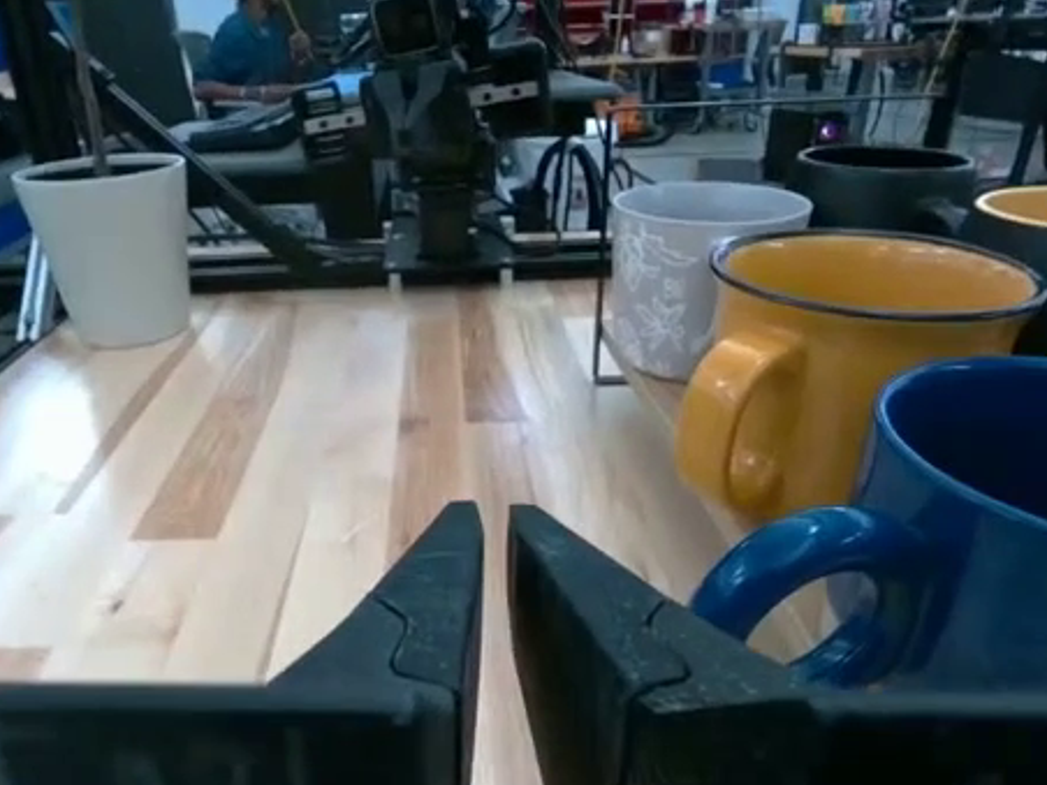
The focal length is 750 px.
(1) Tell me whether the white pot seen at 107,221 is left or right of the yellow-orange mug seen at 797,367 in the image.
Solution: left
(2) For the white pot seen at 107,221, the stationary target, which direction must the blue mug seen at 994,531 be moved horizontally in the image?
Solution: left
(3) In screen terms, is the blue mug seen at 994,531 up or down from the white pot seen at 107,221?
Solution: down
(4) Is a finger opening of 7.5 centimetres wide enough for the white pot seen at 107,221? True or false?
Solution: False
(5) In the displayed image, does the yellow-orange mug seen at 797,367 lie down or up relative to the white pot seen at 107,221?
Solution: down
